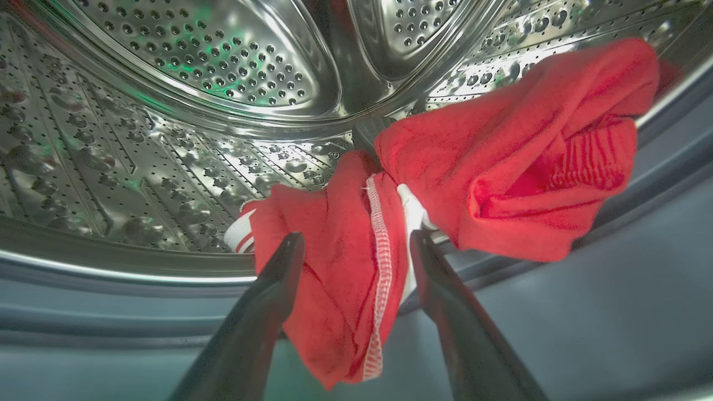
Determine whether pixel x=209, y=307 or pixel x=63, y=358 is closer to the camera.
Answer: Pixel x=63, y=358
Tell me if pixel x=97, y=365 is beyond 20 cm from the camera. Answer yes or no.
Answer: No
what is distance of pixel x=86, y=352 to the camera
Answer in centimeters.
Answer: 11.5 cm
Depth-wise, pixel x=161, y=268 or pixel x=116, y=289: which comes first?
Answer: Pixel x=116, y=289
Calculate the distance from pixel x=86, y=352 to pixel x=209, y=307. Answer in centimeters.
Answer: 5.7 cm
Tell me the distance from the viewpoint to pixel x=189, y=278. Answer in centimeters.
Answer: 16.5 cm
